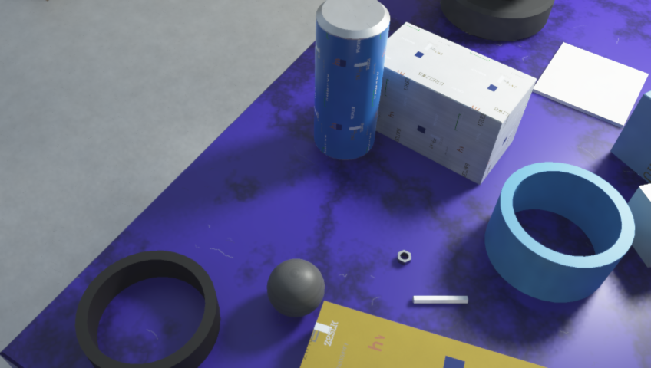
> Would you say the tile at [591, 84] is behind point [389, 185], depth-wise, from the camera's view?
Yes
> What's the depth to point [374, 57] (inches)? Digits only.
17.0
> I need the actual distance from the tile at [591, 84] to point [389, 185], not the on-screen one. Report lengths in inches. Digits only.
9.5
